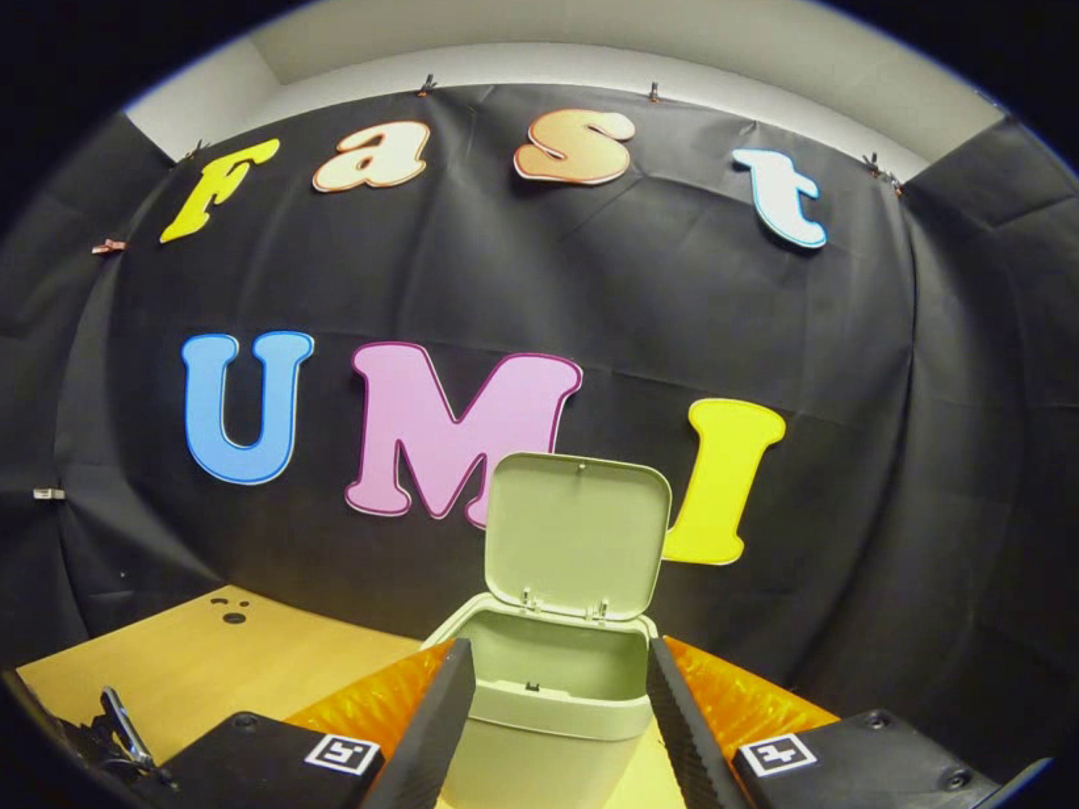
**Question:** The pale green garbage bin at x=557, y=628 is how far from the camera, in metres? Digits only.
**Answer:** 0.445

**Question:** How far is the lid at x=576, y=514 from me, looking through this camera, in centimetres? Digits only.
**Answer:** 42.5

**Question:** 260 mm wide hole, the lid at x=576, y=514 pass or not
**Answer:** Yes

